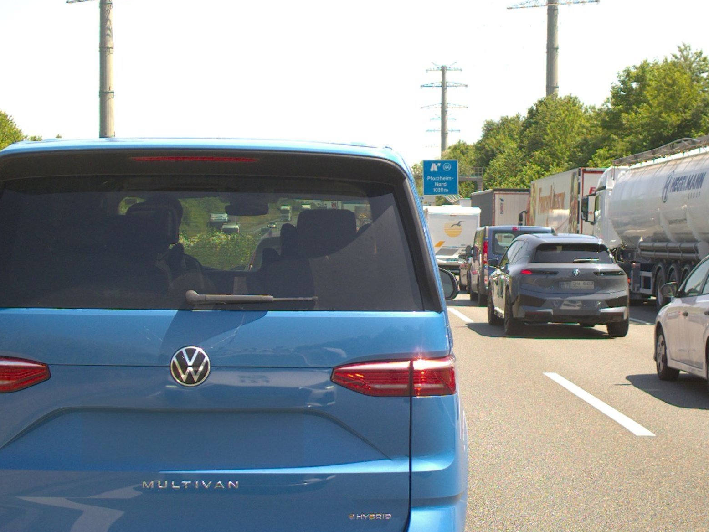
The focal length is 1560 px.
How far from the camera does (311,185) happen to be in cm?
510

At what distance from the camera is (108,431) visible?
501 cm

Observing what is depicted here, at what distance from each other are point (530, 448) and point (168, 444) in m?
6.92

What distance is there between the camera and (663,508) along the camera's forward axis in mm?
9029

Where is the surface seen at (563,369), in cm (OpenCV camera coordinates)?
(253, 124, 1889)

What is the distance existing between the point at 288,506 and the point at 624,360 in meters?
15.8

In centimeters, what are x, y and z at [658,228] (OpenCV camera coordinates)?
(728, -89, 3738)

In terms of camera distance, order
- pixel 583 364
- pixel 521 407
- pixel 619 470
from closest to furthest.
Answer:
pixel 619 470
pixel 521 407
pixel 583 364

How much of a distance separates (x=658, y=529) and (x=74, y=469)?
4230 mm

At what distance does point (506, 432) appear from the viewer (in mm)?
12483

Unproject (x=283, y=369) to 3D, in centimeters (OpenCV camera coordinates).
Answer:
(-23, 33, 498)

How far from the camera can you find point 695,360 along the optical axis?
16298 millimetres

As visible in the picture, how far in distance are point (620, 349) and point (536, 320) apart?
124 inches

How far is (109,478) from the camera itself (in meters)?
5.02

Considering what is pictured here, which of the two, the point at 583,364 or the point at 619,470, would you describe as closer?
the point at 619,470

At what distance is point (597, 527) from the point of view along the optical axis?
333 inches

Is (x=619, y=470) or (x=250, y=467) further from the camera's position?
(x=619, y=470)

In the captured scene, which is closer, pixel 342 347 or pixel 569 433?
pixel 342 347

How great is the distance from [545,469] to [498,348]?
11744 millimetres

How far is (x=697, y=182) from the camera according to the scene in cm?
3276

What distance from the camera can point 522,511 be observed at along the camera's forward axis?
29.0ft

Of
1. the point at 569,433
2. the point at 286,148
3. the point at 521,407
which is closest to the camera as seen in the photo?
the point at 286,148

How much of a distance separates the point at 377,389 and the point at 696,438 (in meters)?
7.80
